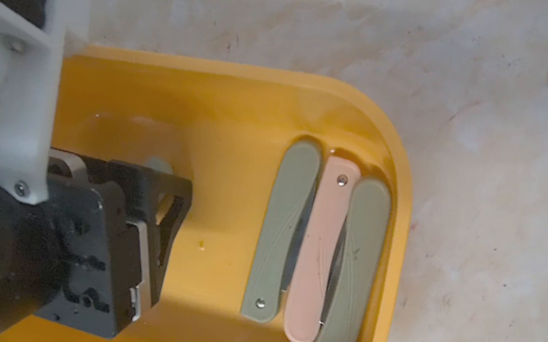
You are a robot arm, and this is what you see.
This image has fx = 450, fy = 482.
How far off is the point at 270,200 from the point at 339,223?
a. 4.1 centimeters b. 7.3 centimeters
a.

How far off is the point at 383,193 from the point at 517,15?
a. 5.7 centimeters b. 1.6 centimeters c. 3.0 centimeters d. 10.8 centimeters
d.

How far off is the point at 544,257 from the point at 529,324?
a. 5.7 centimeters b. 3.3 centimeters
b.

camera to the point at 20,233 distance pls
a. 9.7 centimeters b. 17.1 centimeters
b.

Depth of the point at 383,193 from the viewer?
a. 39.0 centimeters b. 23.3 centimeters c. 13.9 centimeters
b.

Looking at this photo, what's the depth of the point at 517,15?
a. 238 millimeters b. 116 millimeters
a.

